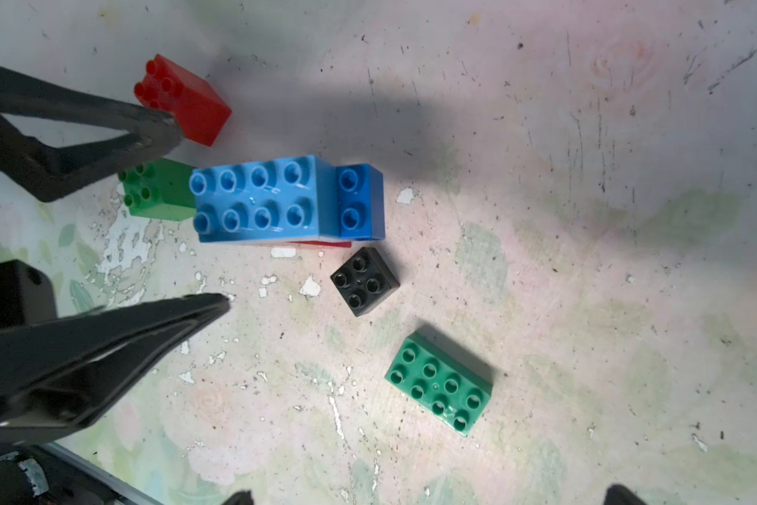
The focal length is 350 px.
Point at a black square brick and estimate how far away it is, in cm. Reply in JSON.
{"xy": [363, 280], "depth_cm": 23.3}
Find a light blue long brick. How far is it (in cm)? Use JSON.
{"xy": [260, 199], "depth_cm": 15.5}
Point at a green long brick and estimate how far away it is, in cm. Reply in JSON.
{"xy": [437, 392], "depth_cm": 22.8}
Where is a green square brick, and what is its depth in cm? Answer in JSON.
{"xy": [157, 190], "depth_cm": 24.5}
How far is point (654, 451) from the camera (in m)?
0.216
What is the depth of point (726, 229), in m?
0.196
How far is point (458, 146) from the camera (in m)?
0.229
